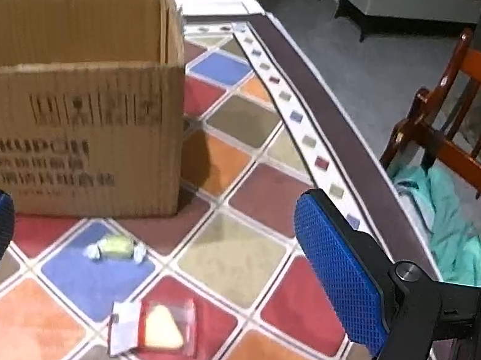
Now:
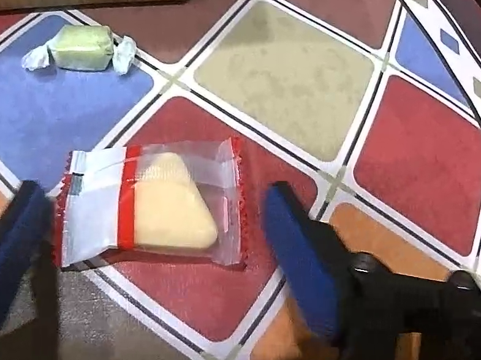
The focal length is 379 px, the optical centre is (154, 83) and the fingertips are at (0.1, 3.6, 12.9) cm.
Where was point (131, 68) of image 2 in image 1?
[143, 259]
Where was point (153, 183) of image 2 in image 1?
[154, 319]
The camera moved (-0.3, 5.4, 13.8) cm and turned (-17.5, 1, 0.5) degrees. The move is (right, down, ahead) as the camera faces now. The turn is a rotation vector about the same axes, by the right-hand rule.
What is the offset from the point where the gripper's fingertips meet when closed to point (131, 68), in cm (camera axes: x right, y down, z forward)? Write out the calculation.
In image 1: (143, 259)
Lens distortion: too large to triangulate
Estimated depth ≈ 15.5 cm
Right of the camera = (x - centre x) · depth / focal length = (131 - 154) · 15.5 / 379 = -0.9 cm
Down from the camera = (y - centre y) · depth / focal length = (68 - 83) · 15.5 / 379 = -0.6 cm
Offset = (right, down, depth) - fingertips = (-0.9, -0.6, 15.5) - (0.1, 3.6, 12.9) = (-1.0, -4.2, 2.6) cm
Would closing now pinch that exact spot? no
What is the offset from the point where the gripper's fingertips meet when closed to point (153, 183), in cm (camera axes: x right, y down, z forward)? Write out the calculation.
In image 1: (154, 319)
Lens distortion: too large to triangulate
Estimated depth ≈ 11.2 cm
Right of the camera = (x - centre x) · depth / focal length = (153 - 154) · 11.2 / 379 = 0.0 cm
Down from the camera = (y - centre y) · depth / focal length = (183 - 83) · 11.2 / 379 = 3.0 cm
Offset = (right, down, depth) - fingertips = (0.0, 3.0, 11.2) - (0.1, 3.6, 12.9) = (-0.1, -0.6, -1.7) cm
Would closing now pinch that exact spot? maybe
